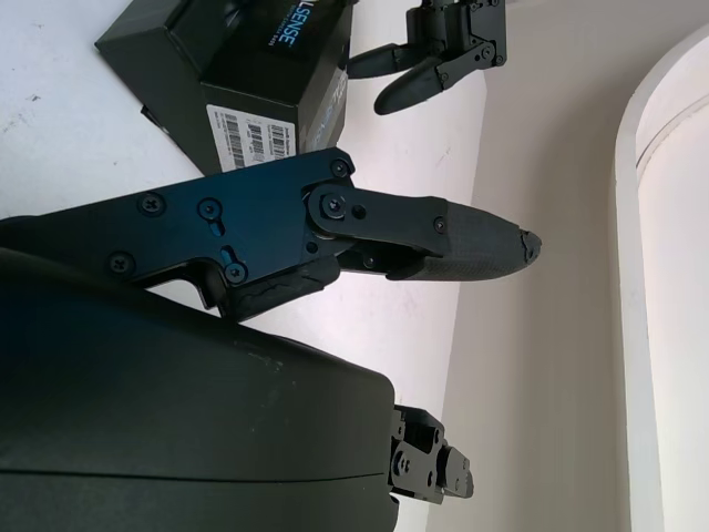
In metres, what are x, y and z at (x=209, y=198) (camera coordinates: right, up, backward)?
(-0.028, 0.013, -0.080)

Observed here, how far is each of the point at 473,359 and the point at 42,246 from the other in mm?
780

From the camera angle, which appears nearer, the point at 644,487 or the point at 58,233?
the point at 58,233

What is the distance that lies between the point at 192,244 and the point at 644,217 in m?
0.864

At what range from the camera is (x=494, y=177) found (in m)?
0.929

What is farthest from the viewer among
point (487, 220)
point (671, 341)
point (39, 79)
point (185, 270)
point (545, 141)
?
point (545, 141)

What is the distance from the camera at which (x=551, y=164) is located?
0.895m

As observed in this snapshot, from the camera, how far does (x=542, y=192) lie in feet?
2.880

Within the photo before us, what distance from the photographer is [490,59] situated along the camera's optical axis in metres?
0.296

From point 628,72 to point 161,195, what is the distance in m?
1.097

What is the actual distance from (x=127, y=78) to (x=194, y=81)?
29mm

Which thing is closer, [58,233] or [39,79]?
[58,233]

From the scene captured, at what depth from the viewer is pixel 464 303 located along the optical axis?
83.6cm

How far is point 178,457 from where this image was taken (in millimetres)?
60

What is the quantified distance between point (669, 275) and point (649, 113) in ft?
0.881

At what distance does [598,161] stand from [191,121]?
87.5 centimetres

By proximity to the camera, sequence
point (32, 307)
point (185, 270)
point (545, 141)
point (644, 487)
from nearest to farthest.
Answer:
point (32, 307) → point (185, 270) → point (644, 487) → point (545, 141)

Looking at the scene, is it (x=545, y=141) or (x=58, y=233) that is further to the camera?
(x=545, y=141)

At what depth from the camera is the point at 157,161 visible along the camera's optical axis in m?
0.196

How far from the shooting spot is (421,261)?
10.3 centimetres

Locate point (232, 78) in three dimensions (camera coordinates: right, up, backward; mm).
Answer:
(-52, 75, -173)

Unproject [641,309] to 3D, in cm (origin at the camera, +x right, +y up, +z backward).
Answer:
(38.1, -5.8, -59.2)

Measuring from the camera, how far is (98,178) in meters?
0.172
